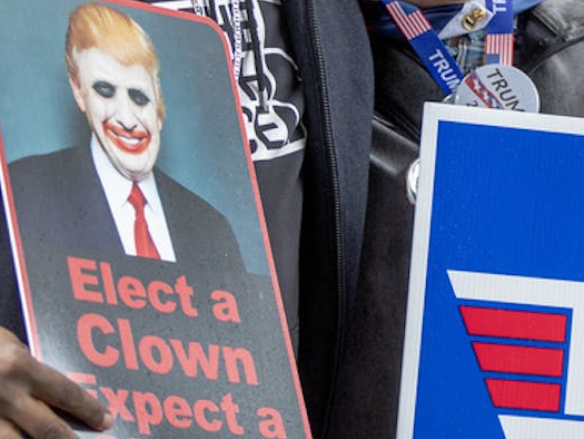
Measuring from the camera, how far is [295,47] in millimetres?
2418

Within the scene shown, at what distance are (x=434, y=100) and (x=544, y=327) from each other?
1.28 ft

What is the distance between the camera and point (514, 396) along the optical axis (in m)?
2.37

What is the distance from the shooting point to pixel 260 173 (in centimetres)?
230

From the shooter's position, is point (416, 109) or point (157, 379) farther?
point (416, 109)

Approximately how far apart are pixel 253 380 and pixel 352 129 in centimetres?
46

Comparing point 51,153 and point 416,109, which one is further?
point 416,109

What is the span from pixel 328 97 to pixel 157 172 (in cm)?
36

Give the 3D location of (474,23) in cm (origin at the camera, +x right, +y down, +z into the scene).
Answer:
(25, -27, 263)

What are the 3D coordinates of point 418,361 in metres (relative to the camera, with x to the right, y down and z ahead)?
(0.16, 0.18, 2.36)

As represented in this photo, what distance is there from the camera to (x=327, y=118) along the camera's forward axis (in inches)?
93.5

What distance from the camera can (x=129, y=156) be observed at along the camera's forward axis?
6.82 feet

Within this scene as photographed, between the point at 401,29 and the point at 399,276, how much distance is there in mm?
347

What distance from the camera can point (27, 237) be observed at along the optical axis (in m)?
1.96

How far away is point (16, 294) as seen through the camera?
2081 millimetres

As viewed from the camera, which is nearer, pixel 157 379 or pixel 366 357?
pixel 157 379

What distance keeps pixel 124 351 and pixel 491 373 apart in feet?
1.88

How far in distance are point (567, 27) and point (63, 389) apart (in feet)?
3.63

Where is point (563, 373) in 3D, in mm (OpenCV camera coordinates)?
(339, 192, 2368)

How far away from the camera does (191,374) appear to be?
79.9 inches

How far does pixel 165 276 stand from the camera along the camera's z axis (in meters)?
2.06
